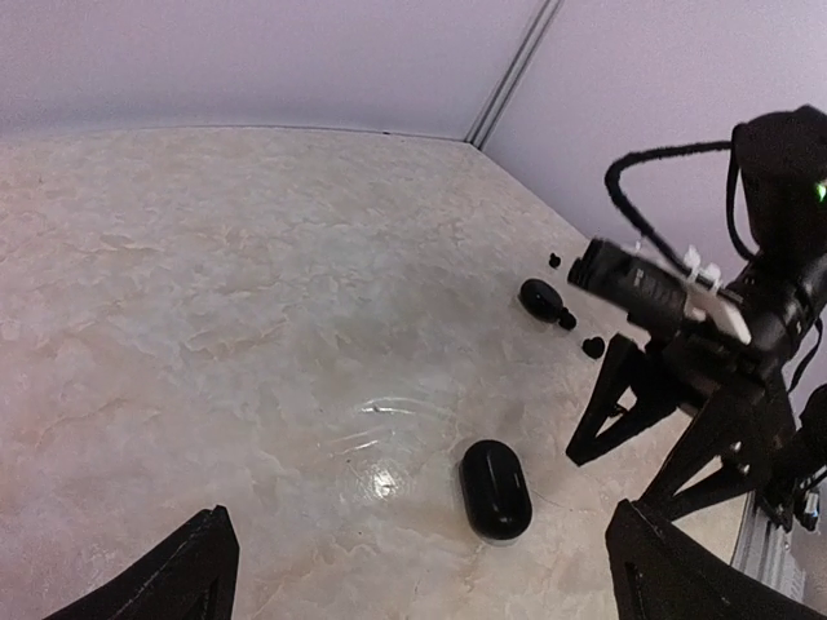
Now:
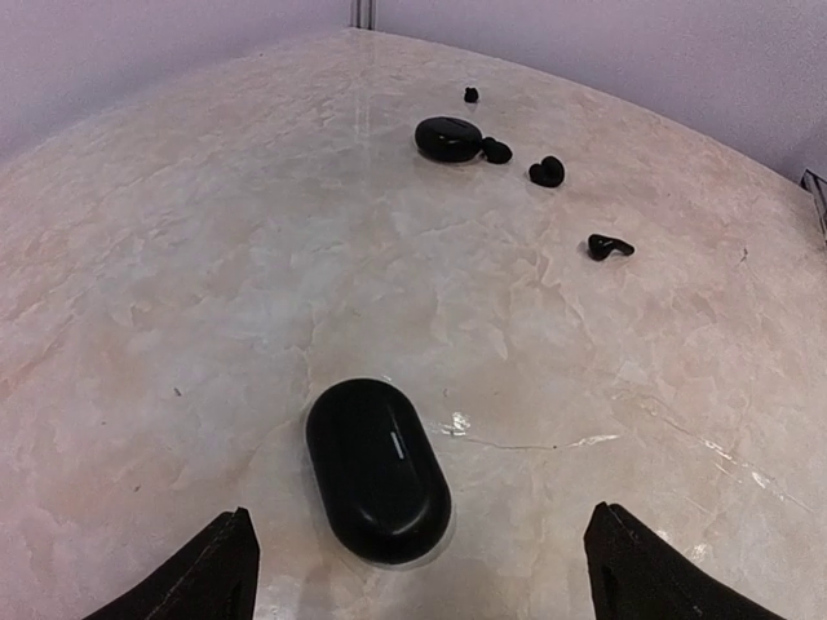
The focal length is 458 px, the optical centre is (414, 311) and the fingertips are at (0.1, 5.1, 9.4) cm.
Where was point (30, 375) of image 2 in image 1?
[249, 350]
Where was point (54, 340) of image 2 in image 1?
[271, 331]
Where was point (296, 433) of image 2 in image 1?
[448, 459]
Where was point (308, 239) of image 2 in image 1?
[453, 338]
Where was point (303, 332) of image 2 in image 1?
[452, 400]
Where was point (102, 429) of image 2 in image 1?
[319, 414]
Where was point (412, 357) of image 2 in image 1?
[509, 437]
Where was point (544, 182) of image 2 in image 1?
[590, 353]
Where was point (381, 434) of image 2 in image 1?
[509, 472]
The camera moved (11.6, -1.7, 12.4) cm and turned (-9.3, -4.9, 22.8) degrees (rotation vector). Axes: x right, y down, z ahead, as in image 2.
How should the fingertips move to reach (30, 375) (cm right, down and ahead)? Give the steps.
Match in image 1: (249, 350)
Lens distortion: too large to triangulate
Depth ~ 16.7 cm
Right of the camera ~ -18.9 cm
Down from the camera ~ 3.1 cm
From the fingertips = (right, down, depth) - fingertips = (-18.9, 3.1, 16.7) - (0.1, 5.1, 9.4) = (-19.0, -2.0, 7.3) cm
Between the fingers? no
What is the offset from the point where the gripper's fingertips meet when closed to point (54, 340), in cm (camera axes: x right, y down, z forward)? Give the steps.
Match in image 1: (271, 331)
Lens distortion: too large to triangulate
Depth ~ 18.3 cm
Right of the camera ~ -18.4 cm
Down from the camera ~ 1.5 cm
From the fingertips = (right, down, depth) - fingertips = (-18.4, 1.5, 18.3) - (0.1, 5.1, 9.4) = (-18.5, -3.6, 8.9) cm
Between the fingers? no
